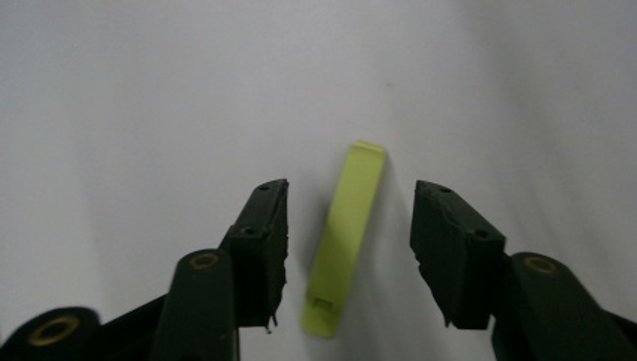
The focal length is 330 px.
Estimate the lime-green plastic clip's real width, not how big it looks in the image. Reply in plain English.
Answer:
I'd put it at 1.3 centimetres.
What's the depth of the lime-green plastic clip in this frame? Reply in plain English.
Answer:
Maybe 11.2 centimetres.
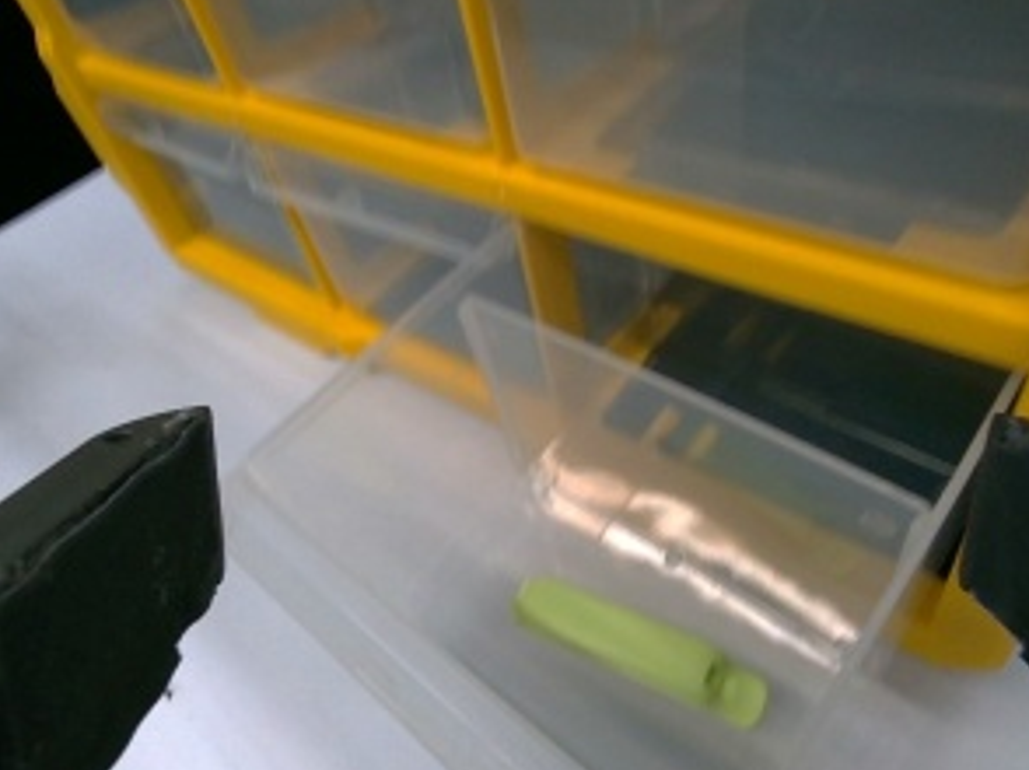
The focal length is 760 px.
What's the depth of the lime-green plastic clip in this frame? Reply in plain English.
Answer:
Maybe 18.5 centimetres.
